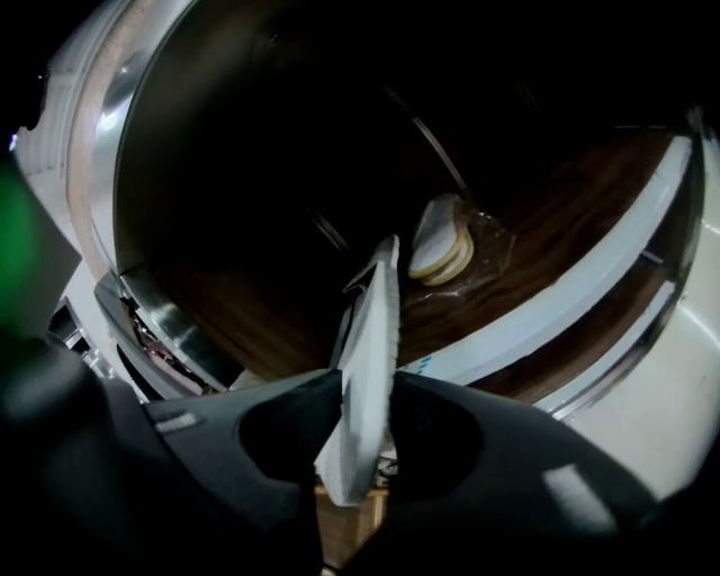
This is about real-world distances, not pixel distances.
From pixel (458,321) to pixel (487,286) it is 1.5 inches.
The estimated depth of pixel (504,270) from the camera is 4.7 inches.
When pixel (458,321) and pixel (465,271) are compared by distance to the camera, the closer is pixel (458,321).
The distance from pixel (444,150) to pixel (504,270) is 16.9 inches.
The camera's distance to pixel (450,217) comes out to 8.2 inches.
The straight-line distance between pixel (465,271) and pixel (501,299) is 2.0 inches.
